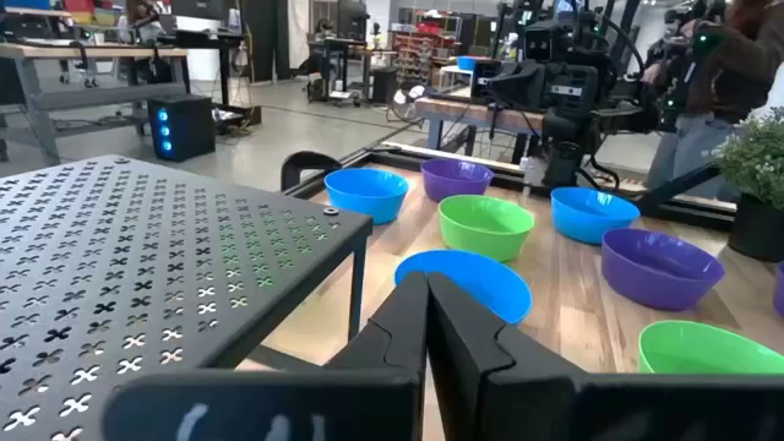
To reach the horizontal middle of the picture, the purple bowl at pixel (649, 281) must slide left.
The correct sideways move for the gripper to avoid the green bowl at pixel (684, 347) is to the left.
